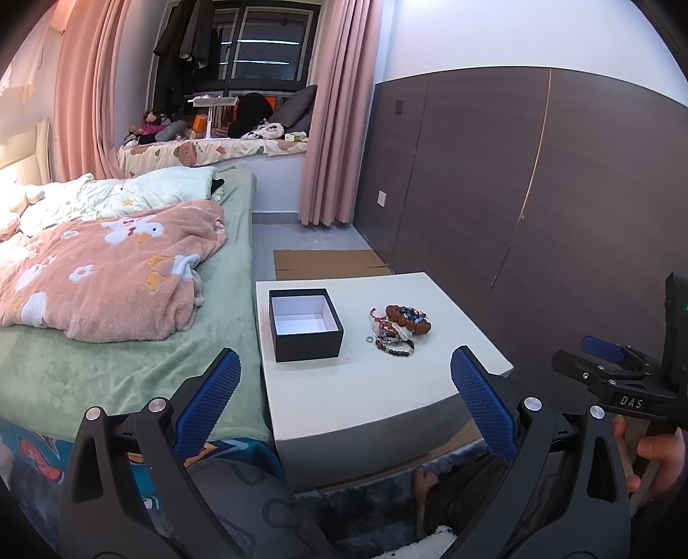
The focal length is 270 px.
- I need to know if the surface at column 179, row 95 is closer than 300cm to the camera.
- Yes
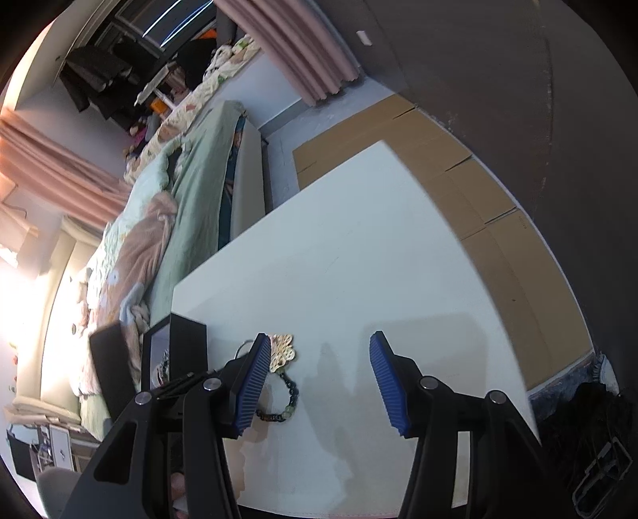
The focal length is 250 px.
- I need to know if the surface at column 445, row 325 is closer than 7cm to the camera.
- No
